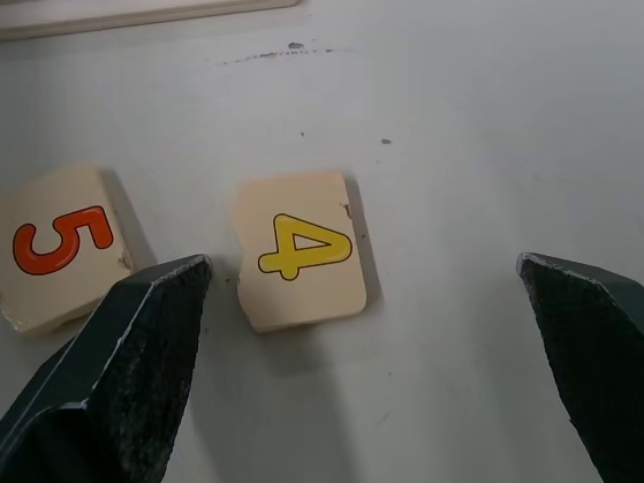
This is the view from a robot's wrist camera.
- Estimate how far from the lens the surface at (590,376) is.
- Roughly 7.6 centimeters
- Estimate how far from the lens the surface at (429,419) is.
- Roughly 9.3 centimeters
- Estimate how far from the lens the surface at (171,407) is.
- Roughly 7.7 centimeters
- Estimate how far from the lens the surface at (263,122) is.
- Roughly 11.8 centimeters
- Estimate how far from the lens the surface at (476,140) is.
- Roughly 11.6 centimeters
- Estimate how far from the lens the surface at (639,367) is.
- Roughly 6.4 centimeters
